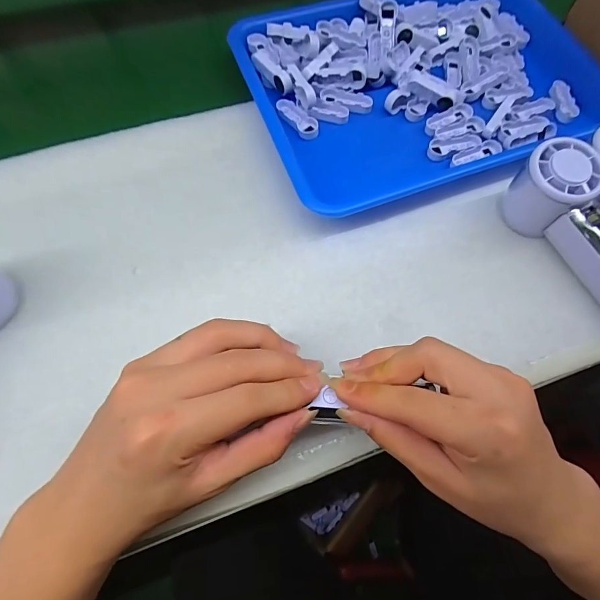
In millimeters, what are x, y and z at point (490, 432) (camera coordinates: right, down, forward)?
(89, 62, 161)

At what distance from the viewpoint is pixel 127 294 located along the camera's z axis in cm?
30.5

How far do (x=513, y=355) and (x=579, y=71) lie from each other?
0.332 m

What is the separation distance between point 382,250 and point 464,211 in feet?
0.285

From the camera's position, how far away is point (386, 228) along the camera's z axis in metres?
0.329

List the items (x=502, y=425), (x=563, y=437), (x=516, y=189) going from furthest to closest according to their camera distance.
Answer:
(x=563, y=437)
(x=516, y=189)
(x=502, y=425)

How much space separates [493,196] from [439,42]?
0.632 ft

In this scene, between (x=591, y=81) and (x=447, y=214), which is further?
(x=591, y=81)

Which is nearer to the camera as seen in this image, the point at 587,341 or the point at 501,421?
the point at 501,421

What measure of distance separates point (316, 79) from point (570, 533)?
41.2 centimetres

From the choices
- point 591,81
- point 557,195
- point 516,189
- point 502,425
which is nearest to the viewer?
point 502,425

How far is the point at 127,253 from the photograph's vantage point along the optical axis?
32.1 centimetres

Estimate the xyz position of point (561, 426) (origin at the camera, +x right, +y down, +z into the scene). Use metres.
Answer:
(0.370, 0.180, 0.480)

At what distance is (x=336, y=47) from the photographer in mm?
376

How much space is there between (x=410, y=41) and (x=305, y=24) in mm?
109

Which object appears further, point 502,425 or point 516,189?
point 516,189

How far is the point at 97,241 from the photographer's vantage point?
332 mm

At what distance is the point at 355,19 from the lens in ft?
1.332

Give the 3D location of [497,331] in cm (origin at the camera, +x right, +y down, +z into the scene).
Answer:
(15.6, 2.6, 27.8)

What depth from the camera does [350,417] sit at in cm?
20.2

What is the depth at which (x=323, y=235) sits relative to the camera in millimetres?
318

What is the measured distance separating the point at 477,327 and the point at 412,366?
122 mm

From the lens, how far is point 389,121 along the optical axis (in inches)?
14.54
